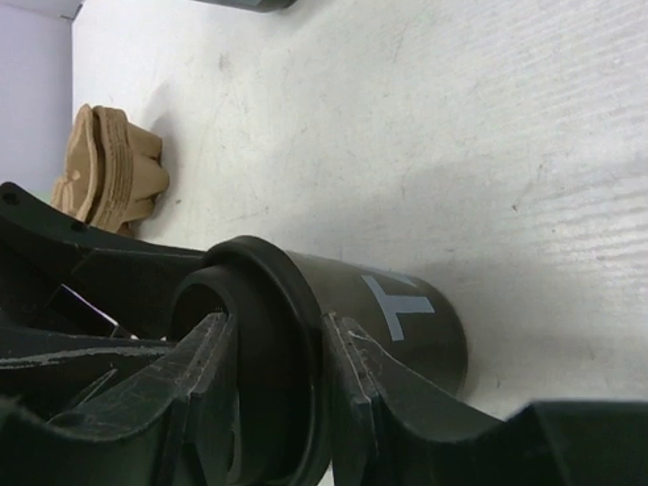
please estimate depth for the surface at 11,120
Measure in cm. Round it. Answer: It's roughly 75 centimeters from the lens.
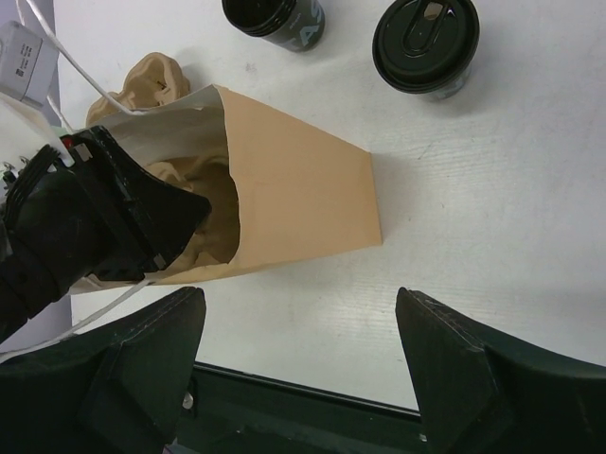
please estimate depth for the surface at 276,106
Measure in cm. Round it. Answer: It's roughly 51 centimeters from the lens.
